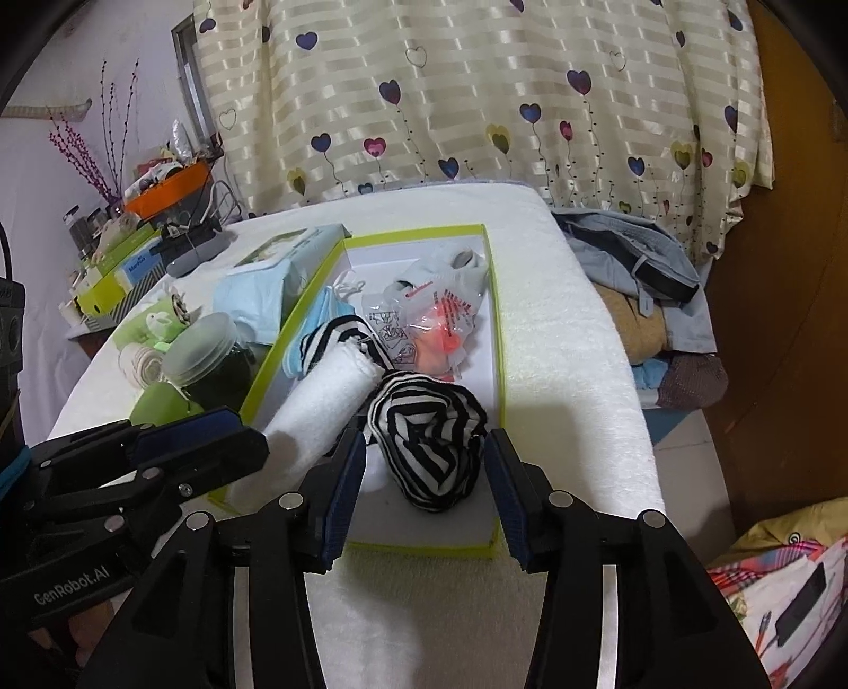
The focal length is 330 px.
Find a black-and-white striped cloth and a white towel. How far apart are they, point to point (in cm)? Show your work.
Black-and-white striped cloth: at (428, 424), depth ≈ 15.1 cm
White towel: at (322, 403), depth ≈ 13.9 cm
Offset in the image plane ≈ 4.8 cm
Depth offset = 15.1 - 13.9 = 1.2 cm
Distance = √(offset in the image plane² + depth offset²) = √(4.8² + 1.2²) = 4.9 cm
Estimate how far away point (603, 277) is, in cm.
51.7
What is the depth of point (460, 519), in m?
0.146
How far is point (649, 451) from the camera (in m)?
0.150
